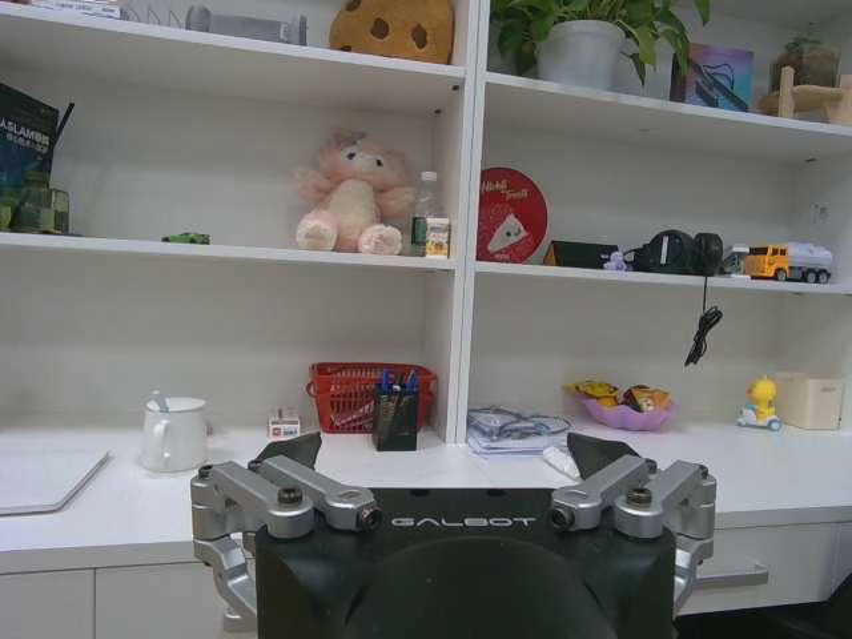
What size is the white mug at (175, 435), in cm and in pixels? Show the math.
Actual size ≈ 11.3 cm
Edges: (172, 473), (179, 397)
Size in the image = √((179 − 172)² + (473 − 397)²) = 76 px
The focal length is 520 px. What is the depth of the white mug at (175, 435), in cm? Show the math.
Distance = focal length × actual size ÷ size in the image = 520 × 11.3 ÷ 76 = 77.3 cm
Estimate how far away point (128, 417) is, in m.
1.049
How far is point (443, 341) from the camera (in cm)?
102.9
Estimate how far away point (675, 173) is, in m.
1.310
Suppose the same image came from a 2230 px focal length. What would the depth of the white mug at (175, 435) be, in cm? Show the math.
Distance = focal length × actual size ÷ size in the image = 2230 × 11.3 ÷ 76 = 331.6 cm
